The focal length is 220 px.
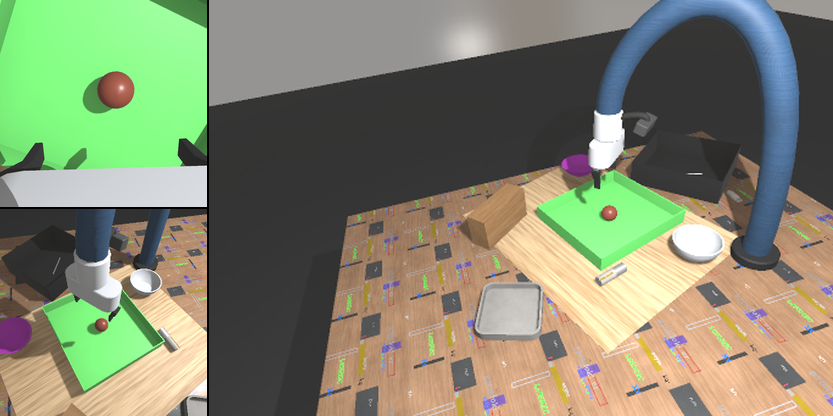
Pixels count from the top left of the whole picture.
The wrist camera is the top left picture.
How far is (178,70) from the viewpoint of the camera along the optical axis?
24.6 cm

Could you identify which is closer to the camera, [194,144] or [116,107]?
[116,107]

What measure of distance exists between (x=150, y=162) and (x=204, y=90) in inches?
4.29

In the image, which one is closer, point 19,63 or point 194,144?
point 19,63

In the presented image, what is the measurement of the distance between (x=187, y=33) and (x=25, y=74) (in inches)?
7.11

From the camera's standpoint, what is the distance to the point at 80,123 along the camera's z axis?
0.848 ft

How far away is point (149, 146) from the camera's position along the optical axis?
0.895 ft

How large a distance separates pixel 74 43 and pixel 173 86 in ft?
0.400

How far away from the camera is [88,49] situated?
0.233 meters

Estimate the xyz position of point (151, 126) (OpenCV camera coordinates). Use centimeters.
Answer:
(5.8, 2.8, 26.5)

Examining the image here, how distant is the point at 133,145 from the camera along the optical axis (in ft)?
0.890

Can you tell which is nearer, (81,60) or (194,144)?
(81,60)

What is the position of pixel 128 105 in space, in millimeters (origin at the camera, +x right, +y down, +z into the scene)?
(30, 2, 255)

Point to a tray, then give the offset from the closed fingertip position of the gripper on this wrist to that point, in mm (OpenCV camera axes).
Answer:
[66,68], offset (-46, -69, 92)

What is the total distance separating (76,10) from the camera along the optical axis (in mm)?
221

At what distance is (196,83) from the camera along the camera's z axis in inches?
9.92

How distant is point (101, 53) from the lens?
0.236 metres

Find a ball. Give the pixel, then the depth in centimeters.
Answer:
[115, 90], 20.9 centimeters

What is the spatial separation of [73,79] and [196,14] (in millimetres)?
147
